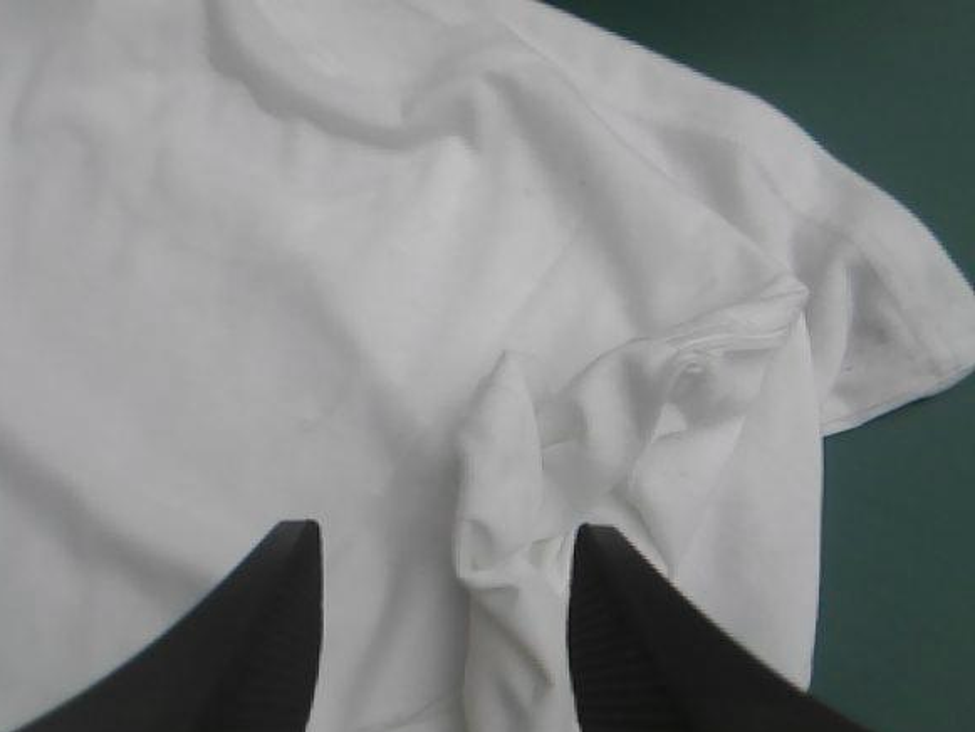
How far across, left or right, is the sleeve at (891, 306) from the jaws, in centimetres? 14.2 cm right, roughly.
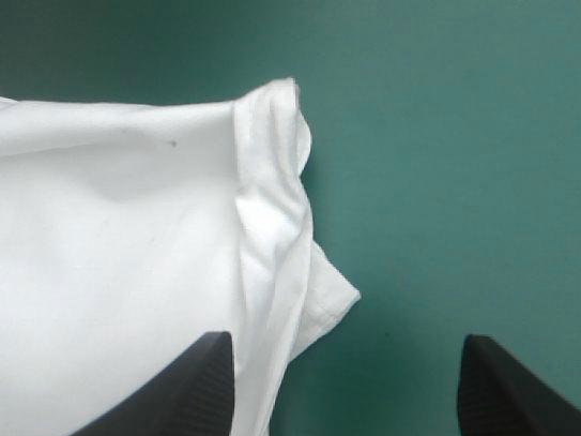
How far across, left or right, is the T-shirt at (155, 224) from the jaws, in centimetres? 8.4 cm left, roughly.
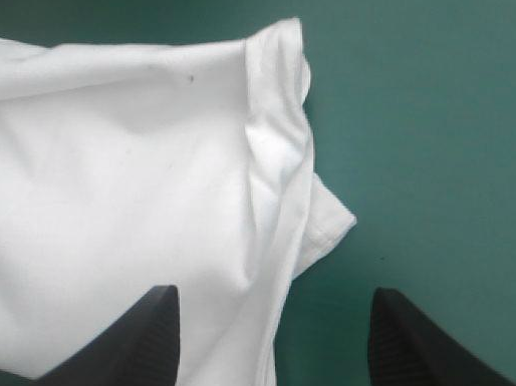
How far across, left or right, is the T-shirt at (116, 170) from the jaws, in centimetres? 7.8 cm left, roughly.
